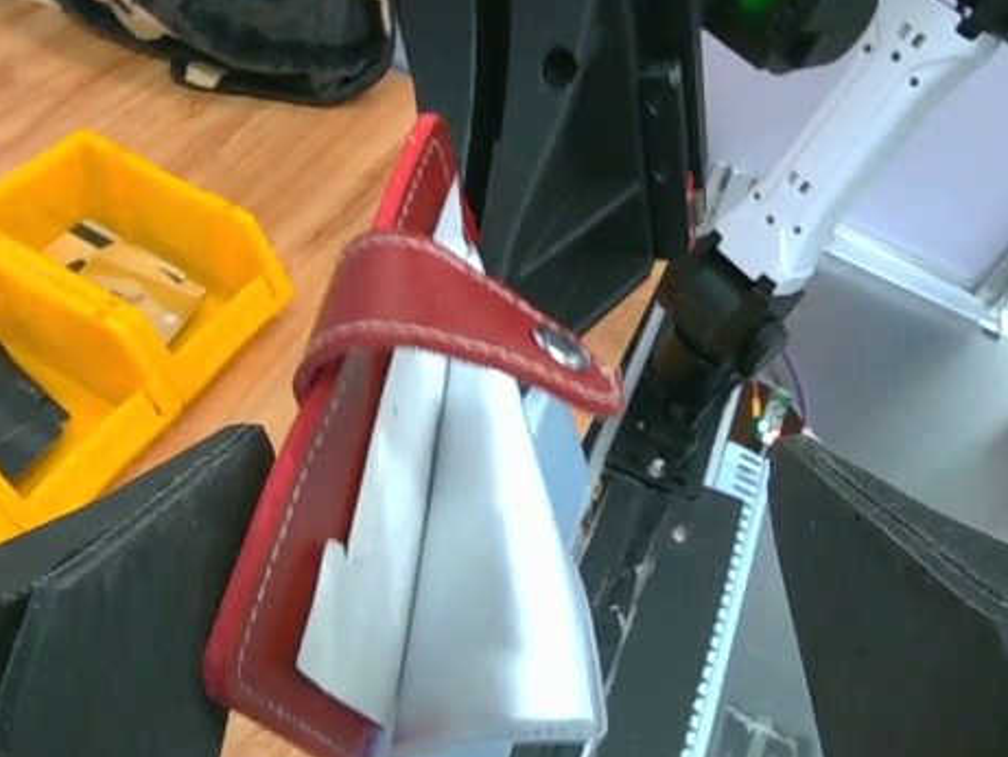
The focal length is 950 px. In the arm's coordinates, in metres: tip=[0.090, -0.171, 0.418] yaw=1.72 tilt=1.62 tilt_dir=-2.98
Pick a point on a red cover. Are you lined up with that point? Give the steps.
Red cover: at (409, 298)
Going straight down, the gripper lands: below the picture
Error right in the picture ≈ -0.022 m
Error up in the picture ≈ -0.002 m
Picture right, in the arm's axes = (cos(yaw), sin(yaw)) = (cos(1.72), sin(1.72)) = (-0.149, 0.989)
Picture up, in the arm's axes = (-sin(yaw), cos(yaw)) = (-0.989, -0.149)
Move = error right · picture right + error up · picture up = -0.022 · (-0.149, 0.989) + (-0.002) · (-0.989, -0.149) = (0.005, -0.021) m
Goal = tip + move = (0.090, -0.171) + (0.005, -0.021) = (0.095, -0.192) m
Distance to move = √(0.005² + (-0.021)²) = 0.022 m
Lined up (within 0.02 m)? 0.022 ≥ 0.02, so no
